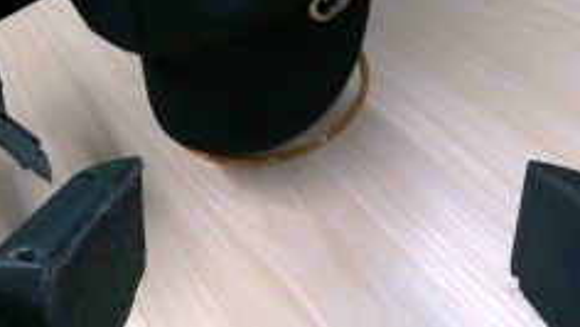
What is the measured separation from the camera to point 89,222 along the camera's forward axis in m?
0.075

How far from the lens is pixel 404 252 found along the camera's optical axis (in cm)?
30.9

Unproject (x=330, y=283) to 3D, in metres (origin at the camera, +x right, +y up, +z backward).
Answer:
(0.023, -0.068, -0.305)

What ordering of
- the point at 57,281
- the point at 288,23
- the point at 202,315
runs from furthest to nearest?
the point at 202,315 > the point at 288,23 > the point at 57,281

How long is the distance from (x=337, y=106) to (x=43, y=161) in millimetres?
197

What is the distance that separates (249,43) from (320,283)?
0.463 ft

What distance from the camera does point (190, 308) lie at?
30.9 centimetres

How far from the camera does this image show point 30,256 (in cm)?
6.5

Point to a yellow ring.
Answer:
(337, 126)

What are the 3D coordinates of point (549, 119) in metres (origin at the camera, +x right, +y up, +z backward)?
(0.167, 0.029, -0.347)

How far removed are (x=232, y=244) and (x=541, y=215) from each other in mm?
254

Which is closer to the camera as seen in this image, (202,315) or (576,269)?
(576,269)

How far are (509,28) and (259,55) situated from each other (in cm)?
23.6

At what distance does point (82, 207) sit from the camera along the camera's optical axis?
3.06 inches

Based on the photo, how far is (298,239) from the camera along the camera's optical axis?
32.4 centimetres

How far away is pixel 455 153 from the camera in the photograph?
34.3 centimetres

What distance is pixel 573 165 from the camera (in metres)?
0.325

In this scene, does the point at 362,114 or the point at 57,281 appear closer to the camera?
the point at 57,281
